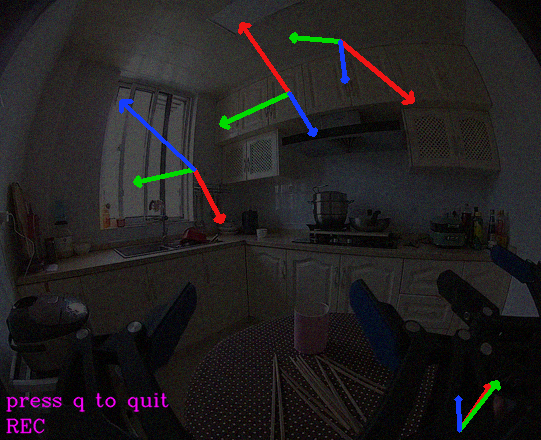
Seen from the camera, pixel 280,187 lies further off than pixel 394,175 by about 0.7 meters.
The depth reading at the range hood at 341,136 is 1.3 meters.
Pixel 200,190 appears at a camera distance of 2.0 meters.
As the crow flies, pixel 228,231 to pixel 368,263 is 1.4 meters.
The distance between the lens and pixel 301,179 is 2.1 meters.
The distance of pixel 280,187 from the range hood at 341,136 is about 1.0 meters.
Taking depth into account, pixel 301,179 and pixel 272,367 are 1.9 meters apart.
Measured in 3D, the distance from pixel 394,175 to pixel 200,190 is 1.9 meters.
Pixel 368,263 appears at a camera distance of 1.2 meters.
